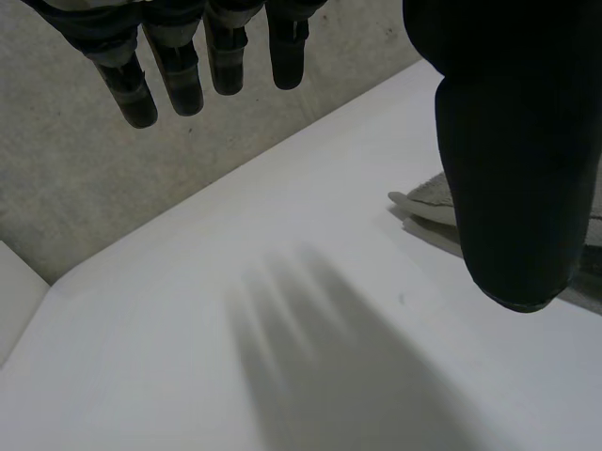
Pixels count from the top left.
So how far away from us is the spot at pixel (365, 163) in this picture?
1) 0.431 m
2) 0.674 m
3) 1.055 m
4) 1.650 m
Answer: 1
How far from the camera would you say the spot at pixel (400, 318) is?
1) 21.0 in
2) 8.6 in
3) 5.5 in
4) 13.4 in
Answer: 2
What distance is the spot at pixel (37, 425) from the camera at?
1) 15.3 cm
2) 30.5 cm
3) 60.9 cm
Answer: 2
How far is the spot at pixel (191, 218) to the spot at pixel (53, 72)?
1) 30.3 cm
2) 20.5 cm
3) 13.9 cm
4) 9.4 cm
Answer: 1
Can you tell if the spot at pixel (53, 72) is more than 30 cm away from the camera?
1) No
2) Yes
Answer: 2
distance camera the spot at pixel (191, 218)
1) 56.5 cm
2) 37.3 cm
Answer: 1
